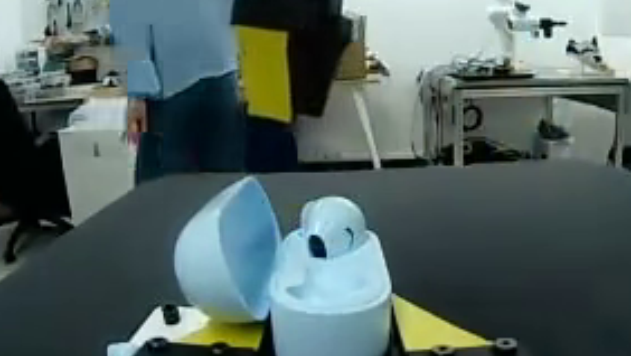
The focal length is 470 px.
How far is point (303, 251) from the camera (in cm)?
9.9
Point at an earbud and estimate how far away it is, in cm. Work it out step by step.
Pixel: (334, 225)
Edges: (302, 234), (363, 218)
Size in pixels = sqrt((363 - 302)^2 + (234 - 218)^2) = 63 px
Real size ≈ 1.5 cm
Distance = focal length * real size / size in pixels = 470 * 1.5 / 63 = 11.2 cm
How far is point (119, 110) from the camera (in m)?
2.078
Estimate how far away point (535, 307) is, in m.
0.291
